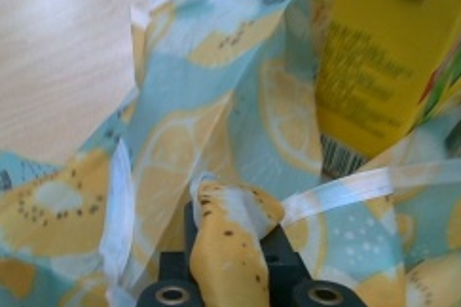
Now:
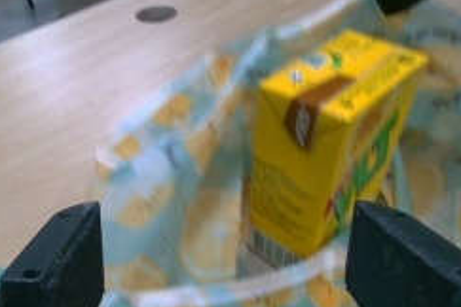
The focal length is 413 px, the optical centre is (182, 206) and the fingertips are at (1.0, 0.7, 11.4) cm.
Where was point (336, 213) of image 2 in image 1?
[431, 99]
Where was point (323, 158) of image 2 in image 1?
[443, 2]
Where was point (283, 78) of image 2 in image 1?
out of view
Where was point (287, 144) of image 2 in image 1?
out of view
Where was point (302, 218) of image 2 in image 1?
[387, 105]
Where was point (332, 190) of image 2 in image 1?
[442, 57]
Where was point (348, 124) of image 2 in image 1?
out of view
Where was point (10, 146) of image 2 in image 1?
[15, 46]
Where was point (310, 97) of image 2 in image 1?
out of view
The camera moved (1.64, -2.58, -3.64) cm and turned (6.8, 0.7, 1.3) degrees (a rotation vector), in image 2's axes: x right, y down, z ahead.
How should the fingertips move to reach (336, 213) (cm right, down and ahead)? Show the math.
Same point in image 1: (431, 99)
Lens distortion: small
Corrected for the turn = (431, 99) rotated by (-6.8, -0.7, -1.3) degrees = (417, 145)
Shift in x = 417 - 336 = 81 px
Pixels from centre = 417 - 182 = 235 px
Depth = (focal length * move right - pixels from centre * move ahead) / shift = (413 * 1.64 - 235 * (-3.64)) / 81 = (677.32 - (-855.4)) / 81 = 1532.72 / 81 = 18.9 cm
Right of the camera = (x - centre x) * depth / focal length = (336 - 182) * 18.9 / 413 = 7.0 cm
Down from the camera = (y - centre y) * depth / focal length = (213 - 206) * 18.9 / 413 = 0.3 cm
Offset = (right, down, depth) - fingertips = (7.0, 0.3, 18.9) - (1.0, 0.7, 11.4) = (6.0, -0.4, 7.5) cm
Between the fingers? no
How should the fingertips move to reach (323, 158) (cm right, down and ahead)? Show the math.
Same point in image 1: (443, 2)
Lens distortion: small
Corrected for the turn = (443, 2) rotated by (-6.8, -0.7, -1.3) degrees = (419, 56)
Shift in y = 56 - 158 = -102 px
Pixels from centre = 56 - 206 = -150 px
Depth = (focal length * move down - pixels from centre * move ahead) / shift = (413 * (-2.58) - (-150) * (-3.64)) / (-102) = (-1065.54 - 546) / (-102) = -1611.54 / (-102) = 15.8 cm
Right of the camera = (x - centre x) * depth / focal length = (323 - 182) * 15.8 / 413 = 5.4 cm
Down from the camera = (y - centre y) * depth / focal length = (158 - 206) * 15.8 / 413 = -1.8 cm
Offset = (right, down, depth) - fingertips = (5.4, -1.8, 15.8) - (1.0, 0.7, 11.4) = (4.4, -2.5, 4.4) cm
Between the fingers? no
